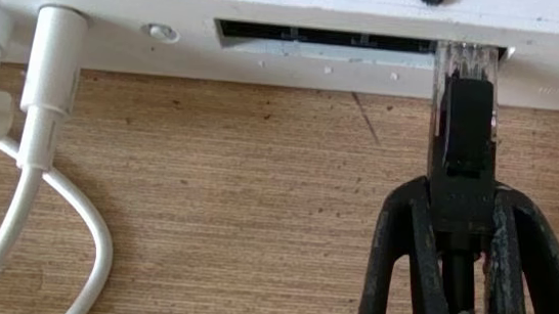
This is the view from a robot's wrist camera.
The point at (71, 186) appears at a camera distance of 14.8 centimetres.
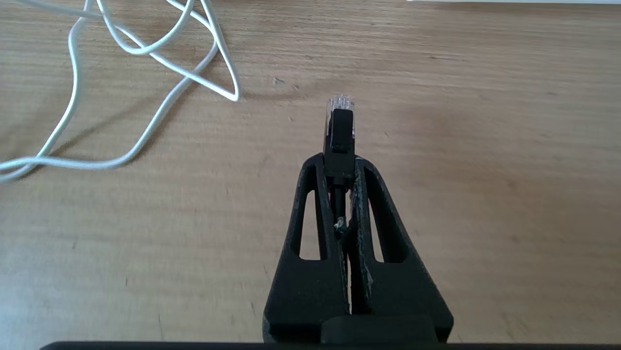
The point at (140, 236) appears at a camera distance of 14.9 centimetres.
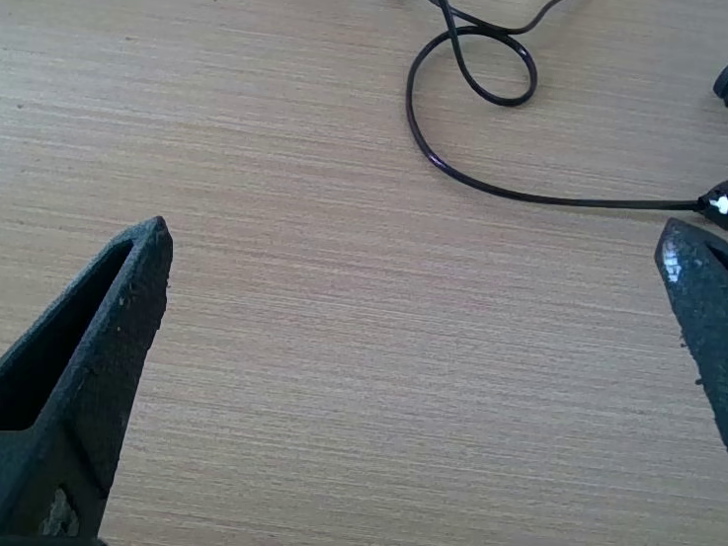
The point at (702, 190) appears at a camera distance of 32.1 centimetres.
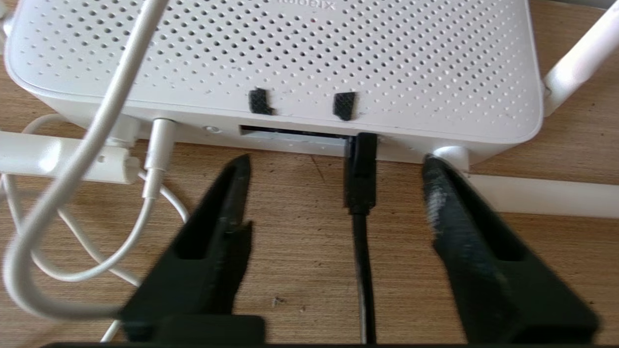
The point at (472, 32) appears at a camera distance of 13.3 centimetres.
